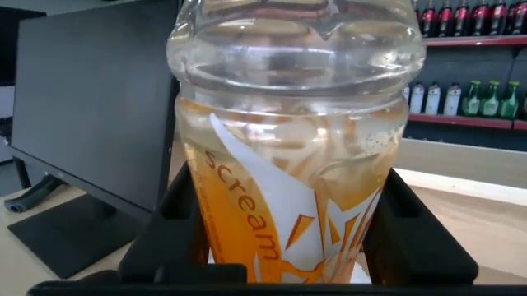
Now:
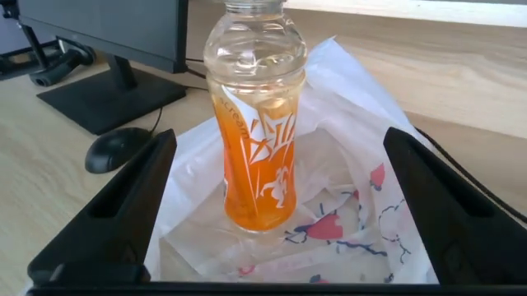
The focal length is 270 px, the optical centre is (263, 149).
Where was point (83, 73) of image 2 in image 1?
[63, 195]
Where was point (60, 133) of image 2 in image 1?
[23, 277]
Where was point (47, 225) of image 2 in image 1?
out of view
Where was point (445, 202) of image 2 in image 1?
on the gripper
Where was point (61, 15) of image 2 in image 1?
[50, 154]
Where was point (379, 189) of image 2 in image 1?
out of view
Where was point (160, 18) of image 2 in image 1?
[142, 175]
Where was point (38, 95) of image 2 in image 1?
[9, 227]
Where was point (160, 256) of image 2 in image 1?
out of view
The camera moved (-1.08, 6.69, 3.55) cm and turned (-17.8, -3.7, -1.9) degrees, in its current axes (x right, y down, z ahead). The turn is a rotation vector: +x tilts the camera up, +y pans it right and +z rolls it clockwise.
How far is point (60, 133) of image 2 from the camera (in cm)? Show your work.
Same point in image 1: (23, 277)
Lens distortion: small
Corrected for the turn = (23, 277) rotated by (17.8, 3.7, 1.9) degrees = (68, 175)
Shift in y = 175 − 133 = 42 px
Pixels from centre = 175 − 149 = 26 px
Depth = (focal length × move down − pixels from centre × move ahead) / shift = (270 × 6.69 − 26 × 3.55) / 42 = (1806.3 − 92.3) / 42 = 1714 / 42 = 40.8 cm
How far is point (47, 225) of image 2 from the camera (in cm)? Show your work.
Same point in image 1: out of view, so can't triangulate
Depth by eye ≈ 27.3 cm
